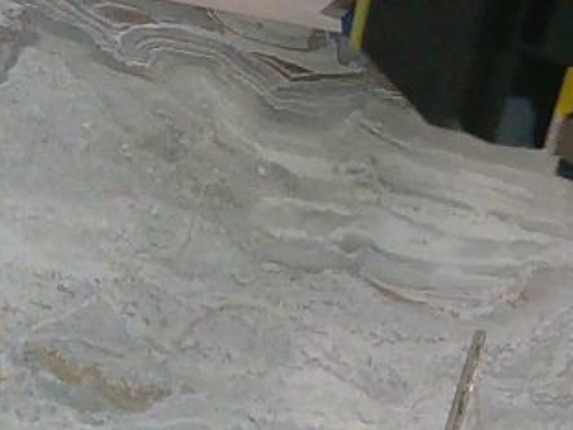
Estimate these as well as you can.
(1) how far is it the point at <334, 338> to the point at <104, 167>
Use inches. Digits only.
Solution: 3.2
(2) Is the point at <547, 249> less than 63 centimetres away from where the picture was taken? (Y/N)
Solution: Y
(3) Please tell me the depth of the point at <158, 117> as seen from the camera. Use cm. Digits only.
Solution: 21.7
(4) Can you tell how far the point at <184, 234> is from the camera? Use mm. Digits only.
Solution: 209
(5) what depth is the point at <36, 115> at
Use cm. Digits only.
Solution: 19.9
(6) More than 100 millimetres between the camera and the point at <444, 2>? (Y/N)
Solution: Y
